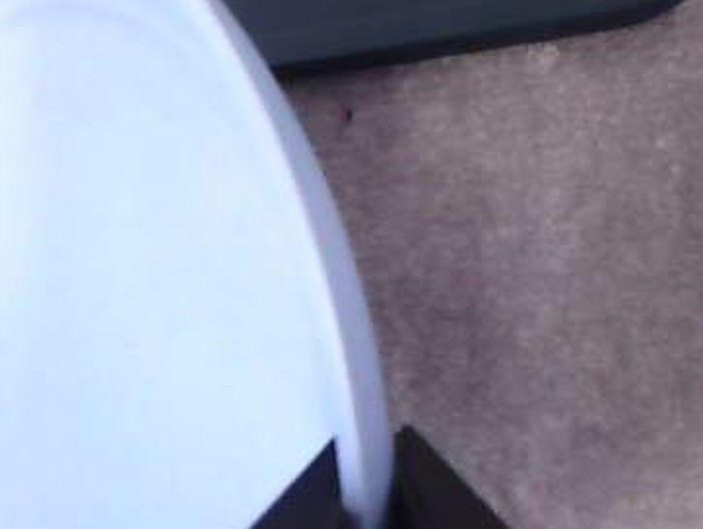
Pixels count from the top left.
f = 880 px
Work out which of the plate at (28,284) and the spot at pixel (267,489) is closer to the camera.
The spot at pixel (267,489).

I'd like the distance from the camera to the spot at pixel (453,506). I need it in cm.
9.8 centimeters.

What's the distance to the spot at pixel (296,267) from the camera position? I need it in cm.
9.7 centimeters.

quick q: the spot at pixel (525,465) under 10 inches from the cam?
Yes.

